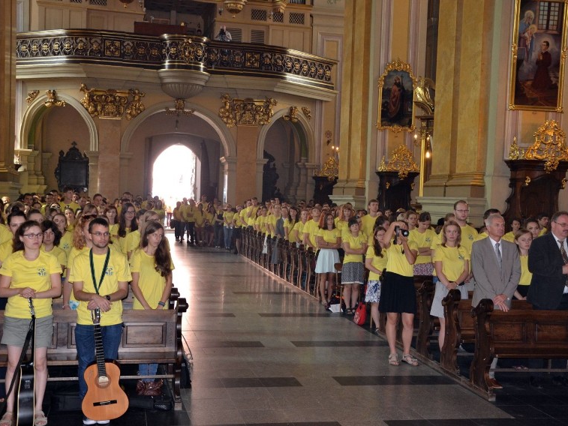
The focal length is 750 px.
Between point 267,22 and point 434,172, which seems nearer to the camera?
point 434,172

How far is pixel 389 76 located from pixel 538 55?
602cm

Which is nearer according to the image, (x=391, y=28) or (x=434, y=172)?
(x=434, y=172)

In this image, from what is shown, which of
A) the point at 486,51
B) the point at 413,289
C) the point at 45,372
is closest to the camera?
the point at 45,372

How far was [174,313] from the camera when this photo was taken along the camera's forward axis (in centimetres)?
706

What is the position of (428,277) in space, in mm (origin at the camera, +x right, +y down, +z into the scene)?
(2040, 919, 10617)

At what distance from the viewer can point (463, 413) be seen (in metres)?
6.98

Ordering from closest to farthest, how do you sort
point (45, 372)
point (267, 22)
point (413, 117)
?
point (45, 372)
point (413, 117)
point (267, 22)

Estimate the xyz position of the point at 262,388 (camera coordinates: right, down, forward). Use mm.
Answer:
(-222, 1785, 7636)

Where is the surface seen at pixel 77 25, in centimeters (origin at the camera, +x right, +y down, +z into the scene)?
(-776, -704, 2816)

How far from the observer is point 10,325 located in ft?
20.0

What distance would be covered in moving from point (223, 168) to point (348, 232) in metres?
19.4

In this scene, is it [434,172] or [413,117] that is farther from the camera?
[413,117]

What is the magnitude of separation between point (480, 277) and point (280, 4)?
22353 mm

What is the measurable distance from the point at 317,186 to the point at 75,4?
37.8 feet

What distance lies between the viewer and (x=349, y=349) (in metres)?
9.66

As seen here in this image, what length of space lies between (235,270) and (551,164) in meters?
8.91

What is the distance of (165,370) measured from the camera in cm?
736

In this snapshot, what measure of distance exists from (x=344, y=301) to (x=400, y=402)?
18.1 feet

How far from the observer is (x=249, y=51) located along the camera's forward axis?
1065 inches

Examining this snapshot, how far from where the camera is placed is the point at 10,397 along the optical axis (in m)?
6.15

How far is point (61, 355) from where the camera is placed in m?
6.88

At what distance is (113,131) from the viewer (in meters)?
26.9
